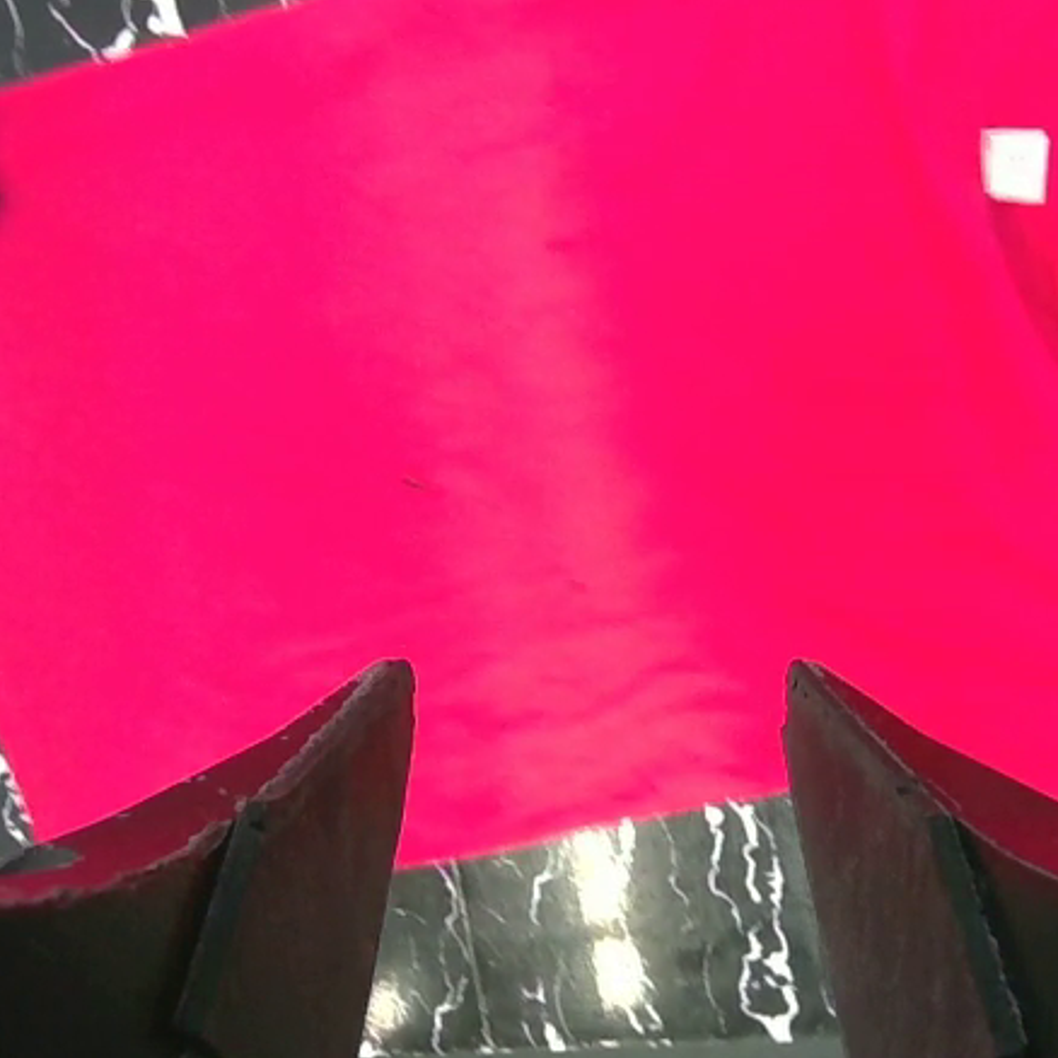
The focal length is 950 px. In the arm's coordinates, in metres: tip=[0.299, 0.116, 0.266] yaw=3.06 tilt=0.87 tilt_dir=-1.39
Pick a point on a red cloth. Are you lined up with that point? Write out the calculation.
Red cloth: pixel (576, 344)
Going straight down, the gripper lands at: (780, 584)
Error right in the image: about -0.087 m
Error up in the image: about 0.102 m
Image right, in the arm's axes = (cos(yaw), sin(yaw)) = (cos(3.06), sin(3.06)) = (-0.997, 0.082)
Image up, in the arm's axes = (-sin(yaw), cos(yaw)) = (-0.082, -0.997)
Move = error right * image right + error up * image up = -0.087 * (-0.997, 0.082) + 0.102 * (-0.082, -0.997) = (0.078, -0.109) m
Target = tip + move = (0.299, 0.116) + (0.078, -0.109) = (0.377, 0.007) m
Distance to move = sqrt(0.078^2 + (-0.109)^2) = 0.134 m
Lined up (within 0.02 m)? 0.134 >= 0.02, so no
